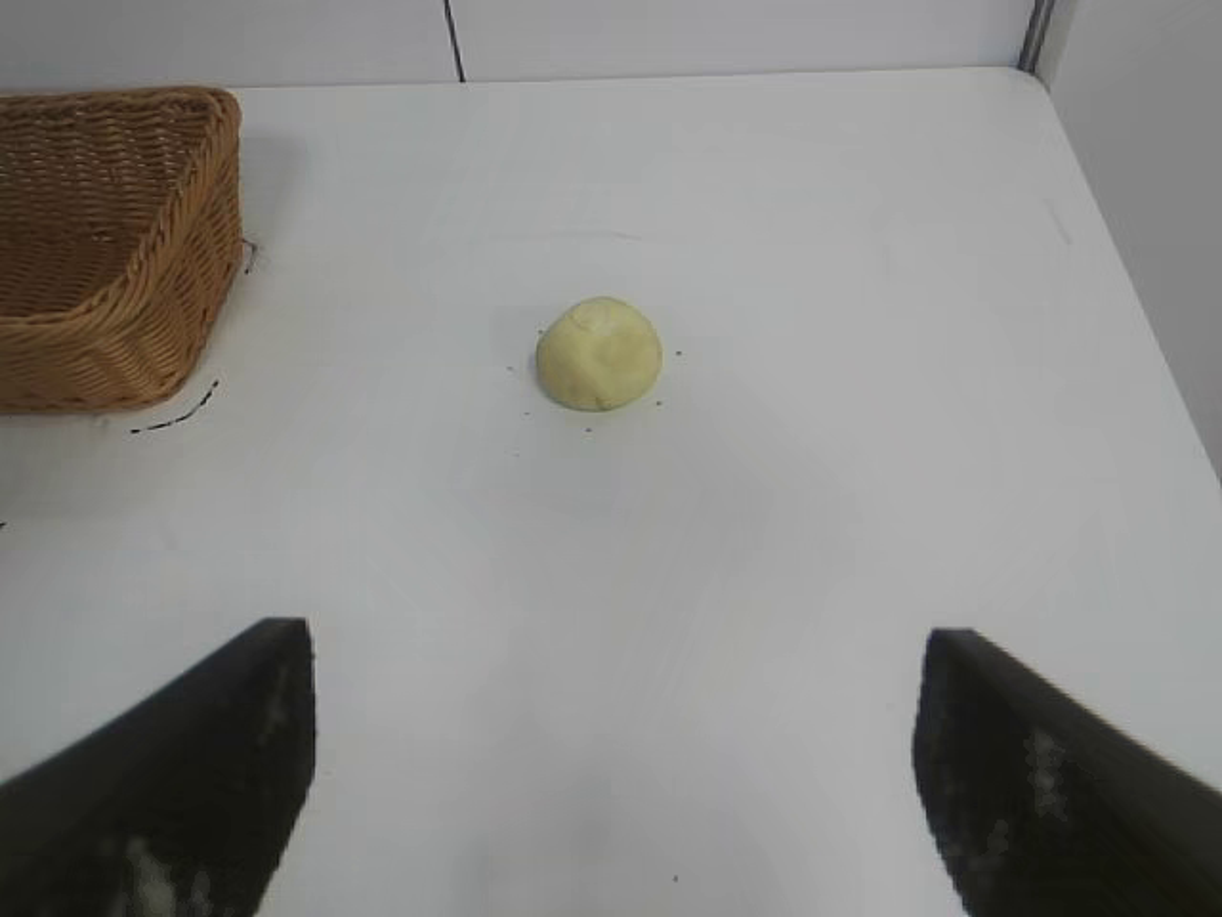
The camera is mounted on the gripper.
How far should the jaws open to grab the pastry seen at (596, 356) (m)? 0.064 m
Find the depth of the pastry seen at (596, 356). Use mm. I'd say 468 mm.
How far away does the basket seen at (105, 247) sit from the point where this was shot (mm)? 577 mm.
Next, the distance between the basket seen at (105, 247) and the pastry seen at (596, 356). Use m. My estimate is 0.316 m.
